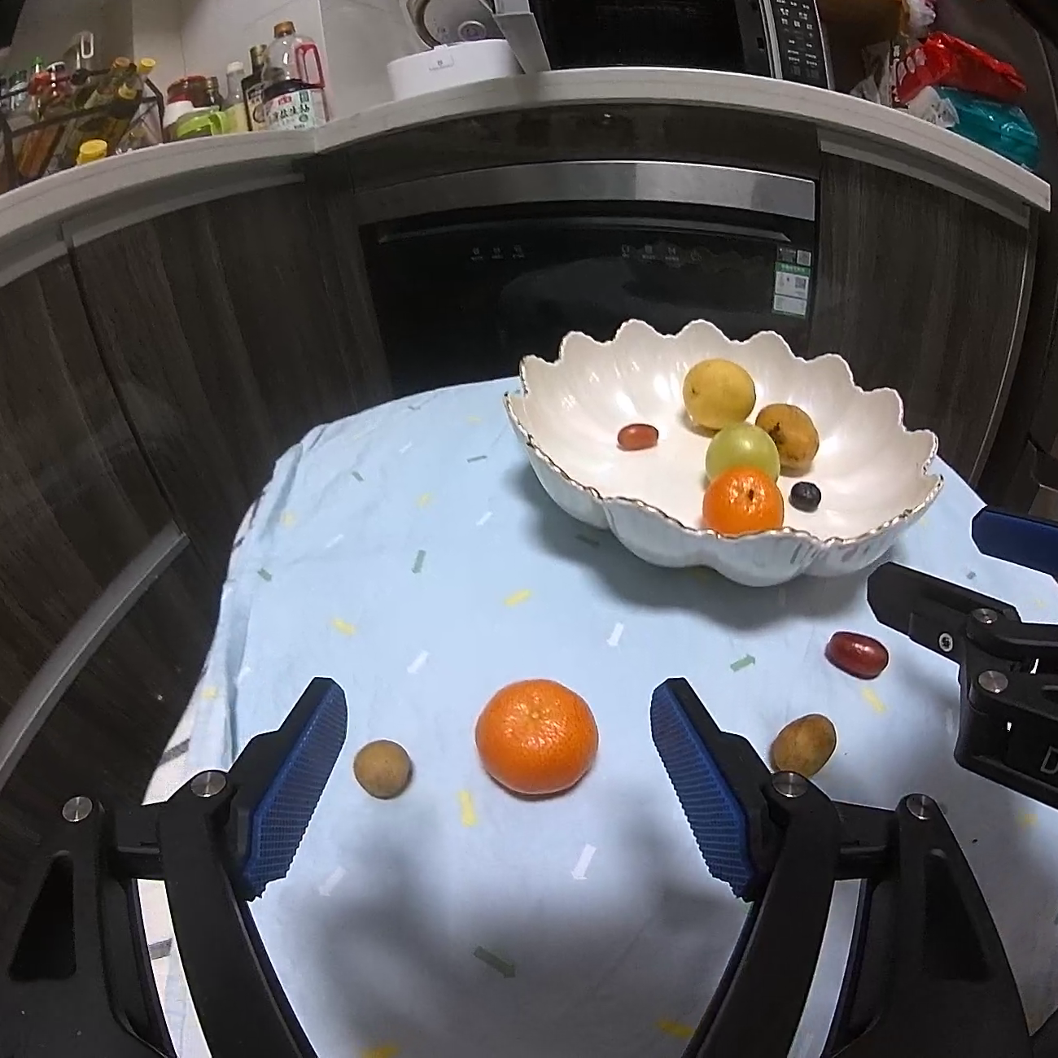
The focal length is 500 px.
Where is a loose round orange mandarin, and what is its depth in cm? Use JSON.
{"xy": [536, 736], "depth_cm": 16.6}
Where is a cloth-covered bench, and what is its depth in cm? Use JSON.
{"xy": [358, 570], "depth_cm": 28.1}
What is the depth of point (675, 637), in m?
0.23
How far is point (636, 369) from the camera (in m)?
0.37
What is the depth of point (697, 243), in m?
0.46
